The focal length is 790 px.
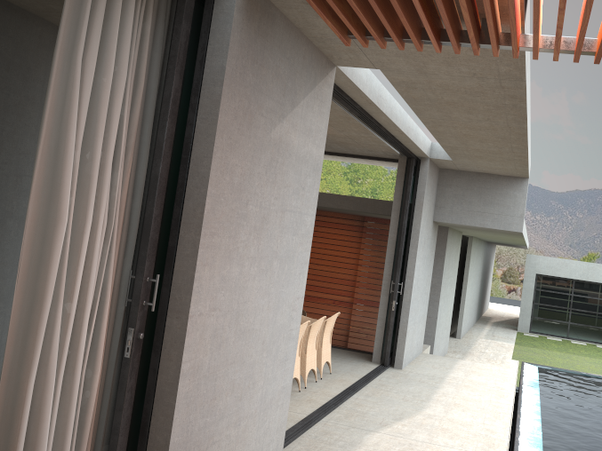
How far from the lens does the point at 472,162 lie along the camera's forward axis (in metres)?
11.8

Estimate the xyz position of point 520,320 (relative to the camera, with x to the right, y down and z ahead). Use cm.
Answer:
(782, 336, 2811)

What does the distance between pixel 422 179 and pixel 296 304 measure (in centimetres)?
644

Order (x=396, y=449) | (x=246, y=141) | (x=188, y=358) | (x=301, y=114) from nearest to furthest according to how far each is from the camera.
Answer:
1. (x=188, y=358)
2. (x=246, y=141)
3. (x=301, y=114)
4. (x=396, y=449)

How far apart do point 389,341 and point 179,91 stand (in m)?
8.47

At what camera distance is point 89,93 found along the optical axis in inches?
146

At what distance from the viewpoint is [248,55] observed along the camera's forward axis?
4.47 meters

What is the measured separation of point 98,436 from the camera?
421cm

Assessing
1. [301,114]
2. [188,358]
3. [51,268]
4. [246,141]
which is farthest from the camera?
[301,114]

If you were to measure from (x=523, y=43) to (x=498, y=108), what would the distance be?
2.88 meters

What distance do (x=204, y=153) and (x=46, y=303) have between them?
3.77 ft

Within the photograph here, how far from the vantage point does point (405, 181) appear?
12.3m

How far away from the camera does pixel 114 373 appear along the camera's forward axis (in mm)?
4255

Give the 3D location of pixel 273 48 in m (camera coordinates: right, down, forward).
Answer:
(-0.17, -1.11, 4.85)

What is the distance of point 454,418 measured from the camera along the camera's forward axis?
361 inches

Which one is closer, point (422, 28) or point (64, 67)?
point (64, 67)

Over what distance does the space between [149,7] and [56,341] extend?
1.77 metres

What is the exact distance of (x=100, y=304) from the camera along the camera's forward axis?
405cm

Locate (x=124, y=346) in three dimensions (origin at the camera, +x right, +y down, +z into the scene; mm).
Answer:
(-900, 617, 4095)

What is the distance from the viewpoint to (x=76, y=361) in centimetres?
386

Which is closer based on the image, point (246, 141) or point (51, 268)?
point (51, 268)

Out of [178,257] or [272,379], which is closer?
[178,257]

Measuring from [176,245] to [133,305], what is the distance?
1.28 ft
